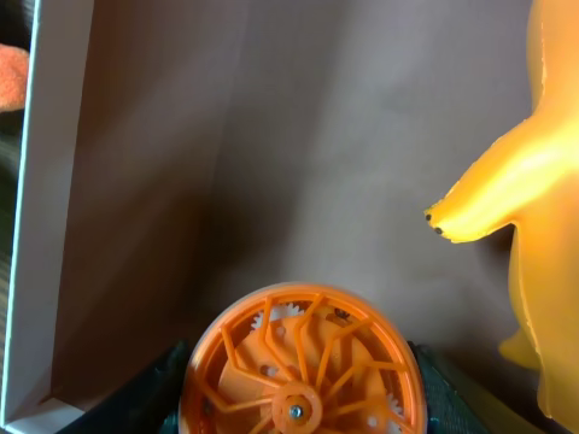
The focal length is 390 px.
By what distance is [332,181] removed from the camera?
0.161m

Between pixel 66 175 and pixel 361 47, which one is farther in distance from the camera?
pixel 361 47

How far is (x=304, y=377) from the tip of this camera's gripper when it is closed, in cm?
1.7

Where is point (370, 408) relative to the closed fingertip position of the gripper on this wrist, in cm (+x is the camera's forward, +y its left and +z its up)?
(-1.6, -1.2, -0.4)

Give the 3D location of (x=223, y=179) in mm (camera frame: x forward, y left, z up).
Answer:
(172, 28, 17)

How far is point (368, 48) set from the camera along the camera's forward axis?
0.493 ft

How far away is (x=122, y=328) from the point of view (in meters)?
0.137

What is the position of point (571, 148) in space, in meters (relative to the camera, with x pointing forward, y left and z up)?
(0.092, -0.070, 0.017)

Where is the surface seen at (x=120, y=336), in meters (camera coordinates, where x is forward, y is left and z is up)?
(0.136, 0.058, -0.041)

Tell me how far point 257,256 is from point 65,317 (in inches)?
3.18

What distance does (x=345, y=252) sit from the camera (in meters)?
0.163

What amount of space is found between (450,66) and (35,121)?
0.134m

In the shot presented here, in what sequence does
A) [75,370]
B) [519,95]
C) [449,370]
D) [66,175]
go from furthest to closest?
1. [519,95]
2. [75,370]
3. [66,175]
4. [449,370]

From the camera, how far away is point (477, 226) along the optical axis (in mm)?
103

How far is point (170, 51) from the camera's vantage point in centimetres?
12.0

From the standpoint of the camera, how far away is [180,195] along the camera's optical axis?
0.151 meters

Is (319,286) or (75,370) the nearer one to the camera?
(319,286)

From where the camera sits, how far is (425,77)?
146 mm

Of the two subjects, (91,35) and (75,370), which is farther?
(75,370)

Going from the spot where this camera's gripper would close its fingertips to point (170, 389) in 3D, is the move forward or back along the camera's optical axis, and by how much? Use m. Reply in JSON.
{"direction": "back", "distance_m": 0.019}

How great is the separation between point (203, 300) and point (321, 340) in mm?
111

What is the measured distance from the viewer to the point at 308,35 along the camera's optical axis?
0.155 meters

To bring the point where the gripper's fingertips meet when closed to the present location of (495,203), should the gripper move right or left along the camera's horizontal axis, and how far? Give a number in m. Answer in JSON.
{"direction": "right", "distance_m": 0.050}

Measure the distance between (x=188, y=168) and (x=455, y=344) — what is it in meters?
0.127

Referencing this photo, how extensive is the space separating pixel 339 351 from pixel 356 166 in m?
0.092

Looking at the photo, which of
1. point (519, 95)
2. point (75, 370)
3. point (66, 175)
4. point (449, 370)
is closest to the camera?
point (449, 370)

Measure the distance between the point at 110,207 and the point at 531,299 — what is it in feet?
0.385
